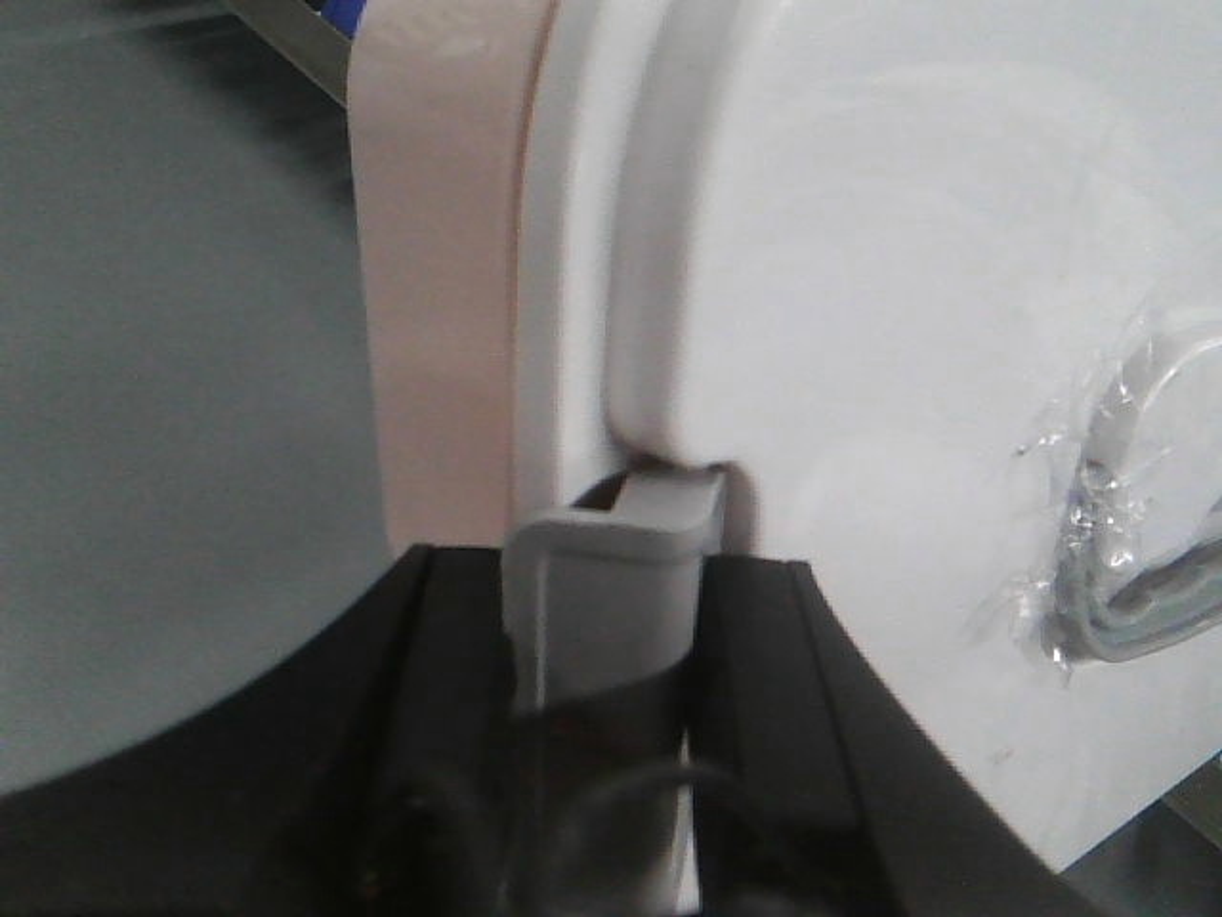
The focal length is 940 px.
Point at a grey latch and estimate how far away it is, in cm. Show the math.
Location: (600, 581)
Edges: (505, 601), (700, 576)
Size in pixels = √((700 − 505)² + (601 − 576)²) = 197 px
True size ≈ 2.0 cm
Depth = focal length × true size ÷ size in pixels = 940 × 2.0 ÷ 197 = 9.5 cm
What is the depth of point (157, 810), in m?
0.062
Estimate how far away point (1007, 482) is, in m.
0.166
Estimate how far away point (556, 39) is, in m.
0.091
